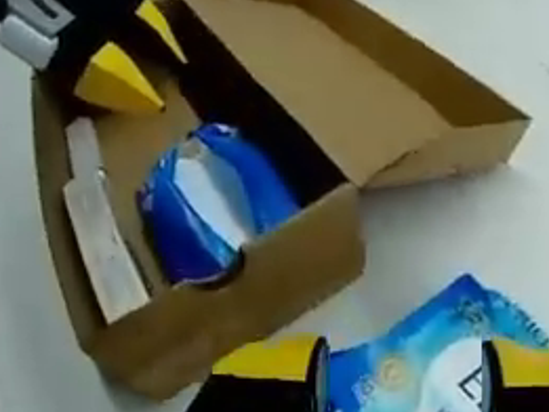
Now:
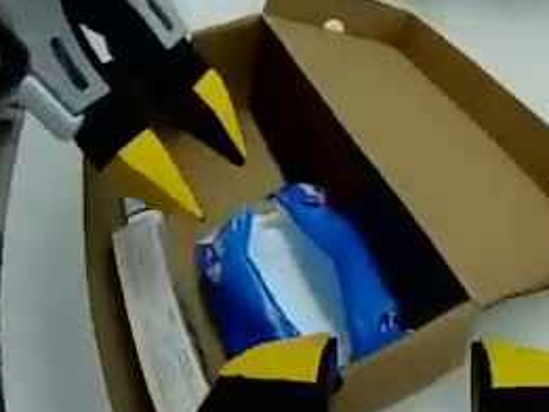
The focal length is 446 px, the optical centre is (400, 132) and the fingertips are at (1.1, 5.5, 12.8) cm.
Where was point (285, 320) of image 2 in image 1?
[205, 227]
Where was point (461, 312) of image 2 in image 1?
[341, 192]
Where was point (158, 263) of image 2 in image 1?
[103, 204]
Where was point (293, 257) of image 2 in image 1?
[211, 180]
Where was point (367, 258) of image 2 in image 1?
[274, 173]
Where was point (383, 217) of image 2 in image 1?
[284, 138]
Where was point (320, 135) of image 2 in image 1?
[229, 81]
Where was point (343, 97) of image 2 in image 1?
[249, 49]
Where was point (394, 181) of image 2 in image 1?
[293, 110]
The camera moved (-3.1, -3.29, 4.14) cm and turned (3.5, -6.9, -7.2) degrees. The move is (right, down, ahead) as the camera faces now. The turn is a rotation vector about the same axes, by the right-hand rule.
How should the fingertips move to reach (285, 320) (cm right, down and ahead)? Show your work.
In image 1: (205, 227)
Lens distortion: too large to triangulate
Depth by eye ≈ 18.3 cm
Right of the camera ≈ -5.2 cm
Down from the camera ≈ 8.5 cm
From the fingertips = (right, down, depth) − fingertips = (-5.2, 8.5, 18.3) − (1.1, 5.5, 12.8) = (-6.3, 3.0, 5.5) cm
If I closed now, would that point be between the fingertips? no
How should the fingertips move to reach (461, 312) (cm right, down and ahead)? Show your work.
In image 1: (341, 192)
Lens distortion: too large to triangulate
Depth by eye ≈ 16.4 cm
Right of the camera ≈ 2.4 cm
Down from the camera ≈ 7.1 cm
From the fingertips = (right, down, depth) − fingertips = (2.4, 7.1, 16.4) − (1.1, 5.5, 12.8) = (1.3, 1.6, 3.6) cm
If I closed now, would that point be between the fingertips? no
